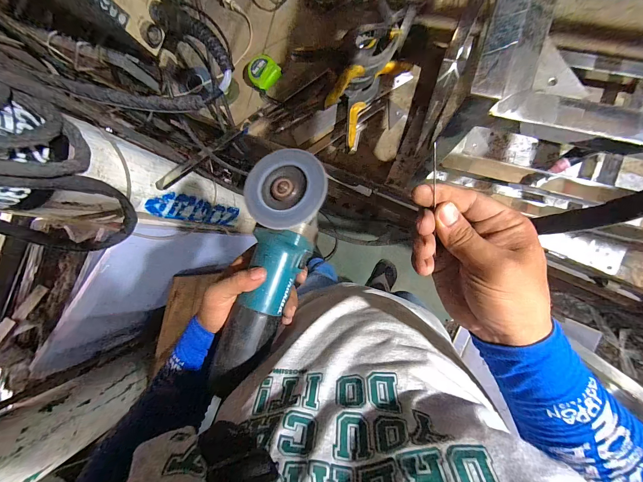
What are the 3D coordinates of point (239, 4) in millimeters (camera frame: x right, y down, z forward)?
(-197, -565, 665)

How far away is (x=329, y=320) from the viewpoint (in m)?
0.332

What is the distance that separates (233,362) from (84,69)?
0.713 meters

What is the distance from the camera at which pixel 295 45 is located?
2.104 ft

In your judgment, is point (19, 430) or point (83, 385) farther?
point (83, 385)

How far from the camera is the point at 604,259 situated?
537 mm

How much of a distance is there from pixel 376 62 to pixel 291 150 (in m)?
0.346

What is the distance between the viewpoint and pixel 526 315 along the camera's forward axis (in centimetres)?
20.9

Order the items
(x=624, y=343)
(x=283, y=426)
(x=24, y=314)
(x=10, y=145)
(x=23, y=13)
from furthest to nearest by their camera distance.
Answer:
(x=624, y=343) > (x=24, y=314) > (x=23, y=13) > (x=10, y=145) > (x=283, y=426)

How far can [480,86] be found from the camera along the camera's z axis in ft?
0.679

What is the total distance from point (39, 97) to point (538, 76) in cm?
71.0

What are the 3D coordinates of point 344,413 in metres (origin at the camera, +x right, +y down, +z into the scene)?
(0.019, 0.138, 0.222)

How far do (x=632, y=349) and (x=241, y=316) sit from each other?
5.776 ft

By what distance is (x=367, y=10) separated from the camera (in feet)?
1.993

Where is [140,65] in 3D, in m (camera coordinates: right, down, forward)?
(-0.361, -0.350, 0.553)

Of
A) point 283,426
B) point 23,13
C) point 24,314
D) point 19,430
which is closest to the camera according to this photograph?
point 283,426

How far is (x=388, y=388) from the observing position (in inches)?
9.63

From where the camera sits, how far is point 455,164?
39.0 cm

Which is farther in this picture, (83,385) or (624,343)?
(624,343)

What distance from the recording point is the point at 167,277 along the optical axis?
3.424 ft

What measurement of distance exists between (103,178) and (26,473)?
0.751m

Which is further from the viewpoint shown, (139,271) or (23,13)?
(139,271)

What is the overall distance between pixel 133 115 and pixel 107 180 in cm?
31.4
